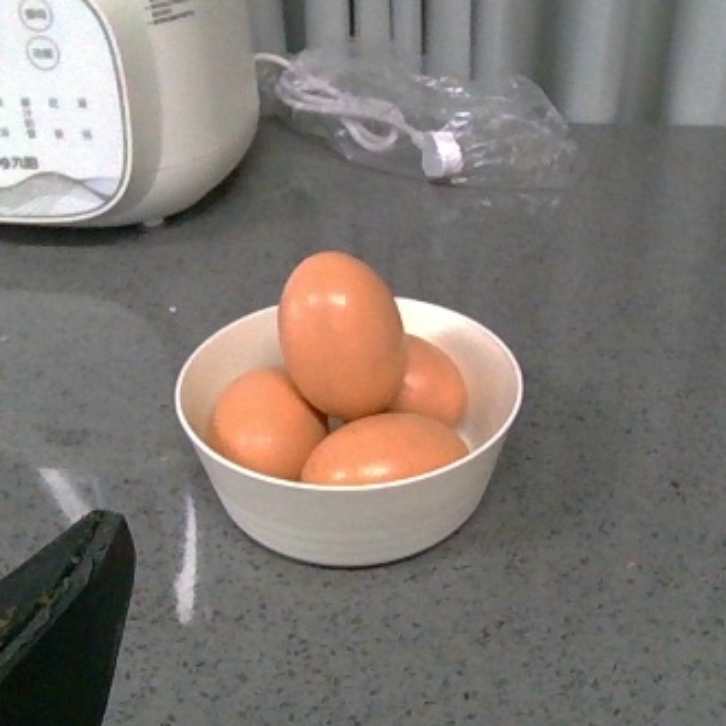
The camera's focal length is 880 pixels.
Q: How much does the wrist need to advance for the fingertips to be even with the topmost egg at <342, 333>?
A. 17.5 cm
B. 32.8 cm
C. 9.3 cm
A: A.
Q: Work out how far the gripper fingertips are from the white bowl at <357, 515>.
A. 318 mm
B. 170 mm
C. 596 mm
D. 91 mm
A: B.
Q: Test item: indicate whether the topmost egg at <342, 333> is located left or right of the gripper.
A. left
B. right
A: A.
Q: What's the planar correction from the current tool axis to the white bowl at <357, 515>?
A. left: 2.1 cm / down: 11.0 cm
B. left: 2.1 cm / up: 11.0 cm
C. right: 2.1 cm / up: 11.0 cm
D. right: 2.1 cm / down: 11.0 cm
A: A.
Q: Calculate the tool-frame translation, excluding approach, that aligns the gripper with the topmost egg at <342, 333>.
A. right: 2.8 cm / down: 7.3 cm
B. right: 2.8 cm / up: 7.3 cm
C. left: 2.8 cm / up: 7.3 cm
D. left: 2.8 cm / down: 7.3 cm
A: D.
